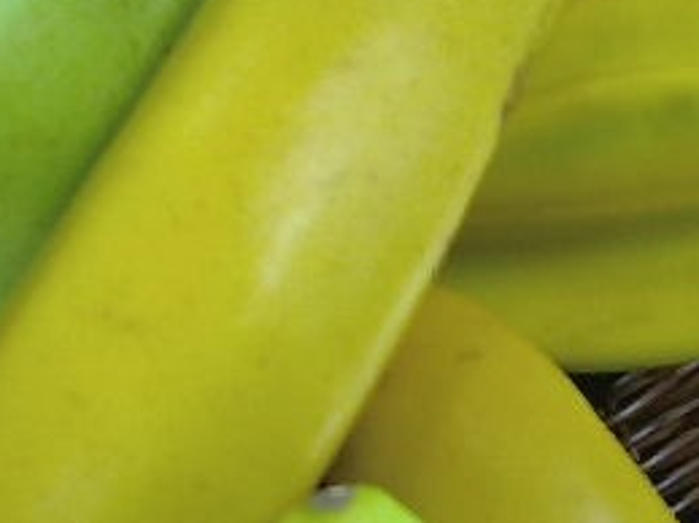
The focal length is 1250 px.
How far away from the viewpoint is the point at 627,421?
24.6 cm

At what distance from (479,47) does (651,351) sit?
6.7 centimetres

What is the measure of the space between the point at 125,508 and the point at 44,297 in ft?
0.075

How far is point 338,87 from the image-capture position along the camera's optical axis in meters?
0.131

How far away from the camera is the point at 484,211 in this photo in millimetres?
178

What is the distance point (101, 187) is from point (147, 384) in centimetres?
2.2

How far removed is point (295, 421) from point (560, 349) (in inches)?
2.76

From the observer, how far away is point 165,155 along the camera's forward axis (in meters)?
0.128

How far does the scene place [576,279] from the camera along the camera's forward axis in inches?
7.20

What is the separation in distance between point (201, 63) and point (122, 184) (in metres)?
0.016

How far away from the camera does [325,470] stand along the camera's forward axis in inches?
5.27

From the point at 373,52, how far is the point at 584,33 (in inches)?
2.13

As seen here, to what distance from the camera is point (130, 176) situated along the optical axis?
0.422 feet

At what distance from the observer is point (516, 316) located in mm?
185

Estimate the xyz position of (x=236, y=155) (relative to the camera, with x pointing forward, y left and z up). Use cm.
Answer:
(12.7, 1.1, 1.1)

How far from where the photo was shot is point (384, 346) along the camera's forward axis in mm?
134

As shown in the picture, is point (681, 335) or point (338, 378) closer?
point (338, 378)

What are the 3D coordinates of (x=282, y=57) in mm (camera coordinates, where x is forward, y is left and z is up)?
(132, 7, 21)

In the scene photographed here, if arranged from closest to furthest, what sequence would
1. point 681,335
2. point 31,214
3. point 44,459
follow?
point 44,459 → point 31,214 → point 681,335

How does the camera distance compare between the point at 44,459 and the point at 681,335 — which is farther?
the point at 681,335

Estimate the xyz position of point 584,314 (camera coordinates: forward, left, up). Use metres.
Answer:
(0.184, -0.035, -0.008)

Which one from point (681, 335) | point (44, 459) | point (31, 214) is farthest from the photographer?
point (681, 335)
